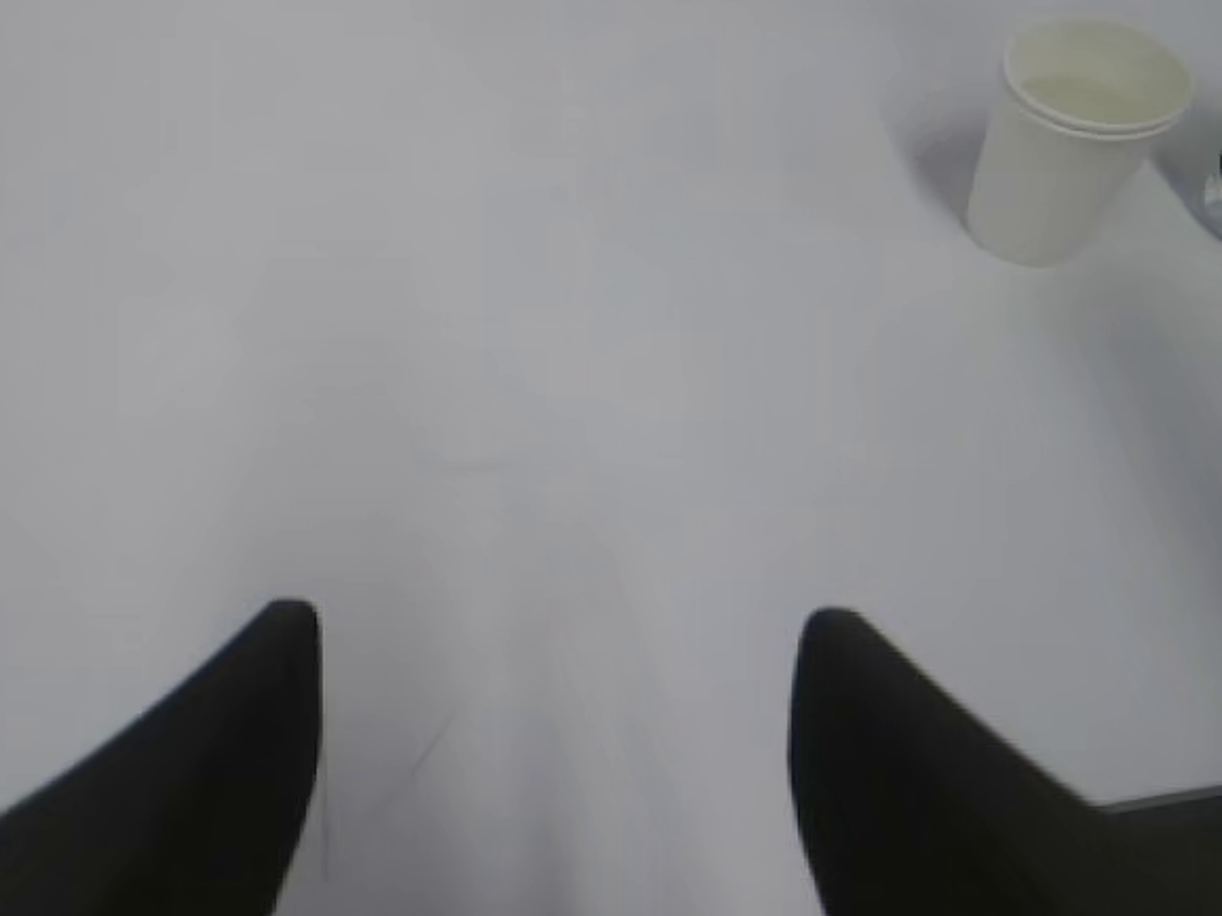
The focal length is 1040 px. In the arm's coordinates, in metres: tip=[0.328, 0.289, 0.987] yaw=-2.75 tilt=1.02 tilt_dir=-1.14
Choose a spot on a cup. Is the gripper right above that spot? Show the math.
Cup: at (1077, 140)
Spot straight below the gripper: below the picture
Offset right in the picture ≈ 0.189 m
Offset up in the picture ≈ 0.268 m
Picture right, in the arm's axes = (cos(yaw), sin(yaw)) = (cos(-2.75), sin(-2.75)) = (-0.924, -0.382)
Picture up, in the arm's axes = (-sin(yaw), cos(yaw)) = (0.382, -0.924)
Move = offset right × picture right + offset up × picture up = 0.189 × (-0.924, -0.382) + 0.268 × (0.382, -0.924) = (-0.072, -0.320) m
Goal = tip + move = (0.328, 0.289) + (-0.072, -0.320) = (0.256, -0.031) m
Length of the move = √((-0.072)² + (-0.320)²) = 0.328 m
Lined up (within 0.02 m)? 0.328 ≥ 0.02, so no
